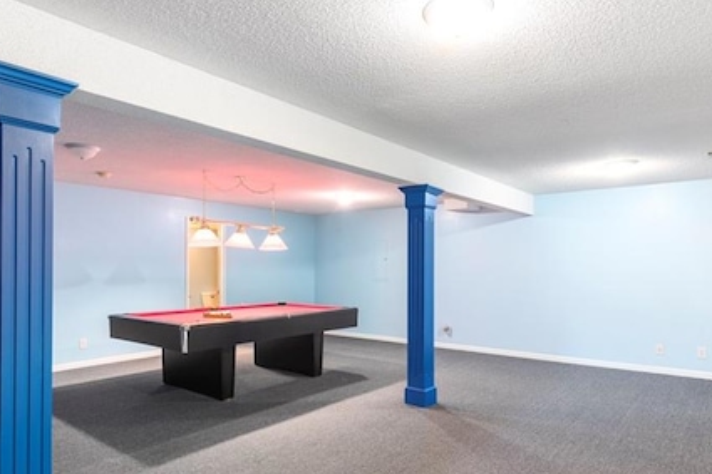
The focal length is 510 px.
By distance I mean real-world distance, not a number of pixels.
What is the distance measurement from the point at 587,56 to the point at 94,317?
5.86 meters

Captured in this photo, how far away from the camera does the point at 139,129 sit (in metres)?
3.57

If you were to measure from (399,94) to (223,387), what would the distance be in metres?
3.07

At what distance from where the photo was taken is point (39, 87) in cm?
195

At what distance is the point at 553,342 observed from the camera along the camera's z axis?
6760 millimetres

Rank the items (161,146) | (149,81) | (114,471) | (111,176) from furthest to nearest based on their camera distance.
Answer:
(111,176) → (161,146) → (114,471) → (149,81)

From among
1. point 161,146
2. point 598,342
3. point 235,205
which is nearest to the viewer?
point 161,146

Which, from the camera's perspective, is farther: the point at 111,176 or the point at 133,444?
the point at 111,176

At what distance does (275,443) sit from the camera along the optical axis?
11.4ft

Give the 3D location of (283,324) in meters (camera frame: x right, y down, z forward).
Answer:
(-0.72, 0.87, 4.94)

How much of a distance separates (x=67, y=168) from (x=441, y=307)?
534 centimetres

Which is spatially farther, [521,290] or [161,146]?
[521,290]

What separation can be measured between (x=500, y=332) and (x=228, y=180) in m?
4.29

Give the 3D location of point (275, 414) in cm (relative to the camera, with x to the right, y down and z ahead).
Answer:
(-68, 149, 415)

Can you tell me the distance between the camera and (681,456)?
3364 millimetres

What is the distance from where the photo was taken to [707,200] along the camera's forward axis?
19.0 feet

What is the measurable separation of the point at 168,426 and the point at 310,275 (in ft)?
18.3

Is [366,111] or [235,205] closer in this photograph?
[366,111]

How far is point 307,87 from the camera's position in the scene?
113 inches

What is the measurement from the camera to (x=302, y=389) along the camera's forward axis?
5.00 metres

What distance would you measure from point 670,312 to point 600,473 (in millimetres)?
3627

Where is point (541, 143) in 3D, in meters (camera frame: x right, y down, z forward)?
(1.48, -0.74, 4.19)

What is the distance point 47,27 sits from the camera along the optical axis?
2.03m
